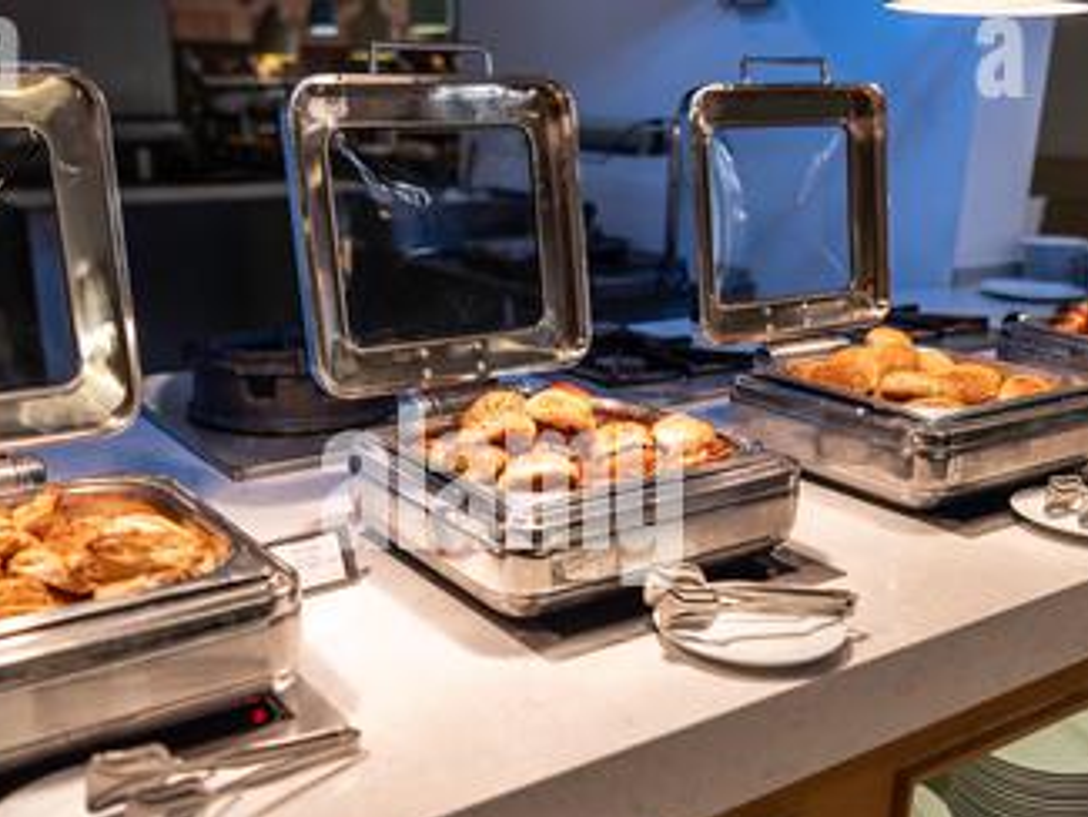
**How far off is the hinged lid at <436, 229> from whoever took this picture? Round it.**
200 cm

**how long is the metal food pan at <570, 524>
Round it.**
38 cm

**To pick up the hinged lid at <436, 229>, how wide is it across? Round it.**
38 cm

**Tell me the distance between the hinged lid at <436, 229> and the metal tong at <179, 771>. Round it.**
96 cm

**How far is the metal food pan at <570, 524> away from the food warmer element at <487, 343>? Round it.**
47 cm

